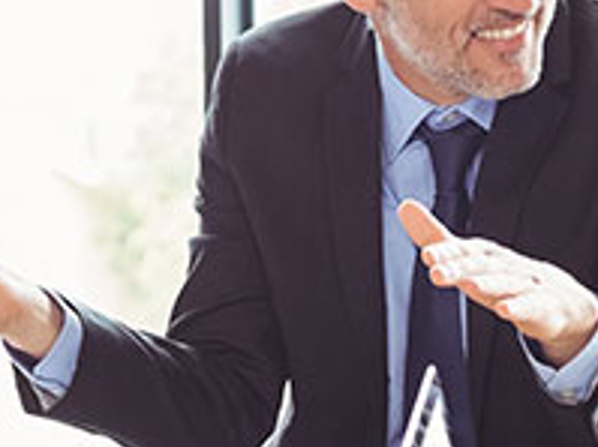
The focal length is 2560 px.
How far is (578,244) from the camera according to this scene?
232 cm

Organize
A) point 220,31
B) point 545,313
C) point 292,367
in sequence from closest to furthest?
point 545,313 < point 292,367 < point 220,31

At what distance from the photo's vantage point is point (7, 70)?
13.3 ft

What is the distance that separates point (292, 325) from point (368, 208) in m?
0.14

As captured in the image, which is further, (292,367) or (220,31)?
(220,31)

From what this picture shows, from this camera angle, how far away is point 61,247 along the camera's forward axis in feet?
13.9

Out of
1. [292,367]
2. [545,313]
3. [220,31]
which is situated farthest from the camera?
[220,31]

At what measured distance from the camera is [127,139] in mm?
4101

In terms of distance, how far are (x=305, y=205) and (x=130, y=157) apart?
1.75 meters

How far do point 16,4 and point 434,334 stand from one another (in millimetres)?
1745

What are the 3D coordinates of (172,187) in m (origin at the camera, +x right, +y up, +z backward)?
(-0.21, 0.06, -4.17)

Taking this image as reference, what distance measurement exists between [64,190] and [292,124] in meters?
1.80

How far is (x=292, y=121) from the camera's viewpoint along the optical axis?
2447 mm

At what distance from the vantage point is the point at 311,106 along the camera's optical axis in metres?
2.45

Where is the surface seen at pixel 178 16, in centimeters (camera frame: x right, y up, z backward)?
(-17, 30, -370)

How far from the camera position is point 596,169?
2326 mm

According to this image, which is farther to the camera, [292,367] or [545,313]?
[292,367]

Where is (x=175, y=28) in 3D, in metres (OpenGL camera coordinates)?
(-0.18, 0.29, -3.79)

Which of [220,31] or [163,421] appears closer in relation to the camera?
[163,421]

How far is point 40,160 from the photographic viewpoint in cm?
414

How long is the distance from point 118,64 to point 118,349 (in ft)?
5.64

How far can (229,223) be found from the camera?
247cm

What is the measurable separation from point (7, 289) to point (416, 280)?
0.41m
